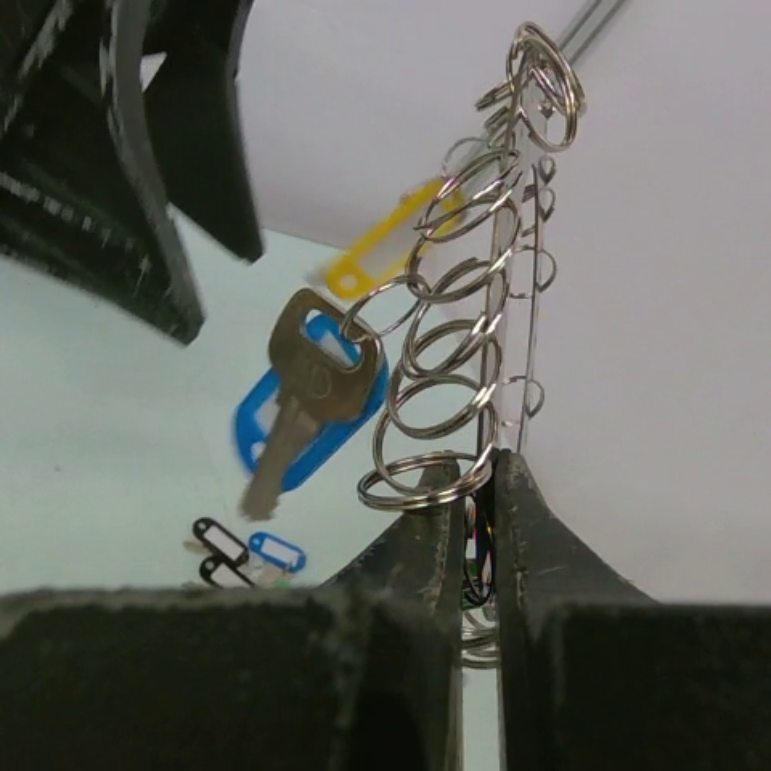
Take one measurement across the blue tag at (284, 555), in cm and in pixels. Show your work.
Real size ≈ 4.8 cm
Edge pixels: (250, 538), (304, 565)
Size in pixels = √((304 − 250)² + (565 − 538)²) = 60 px
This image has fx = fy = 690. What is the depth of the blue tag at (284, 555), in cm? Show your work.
Distance from the camera = focal length × real size ÷ size in pixels = 690 × 4.8 ÷ 60 = 55.2 cm
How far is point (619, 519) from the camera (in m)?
0.761
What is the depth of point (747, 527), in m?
0.664
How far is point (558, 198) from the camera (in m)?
0.859
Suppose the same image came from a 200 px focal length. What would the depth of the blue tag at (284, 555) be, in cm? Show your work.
Distance from the camera = focal length × real size ÷ size in pixels = 200 × 4.8 ÷ 60 = 16.0 cm
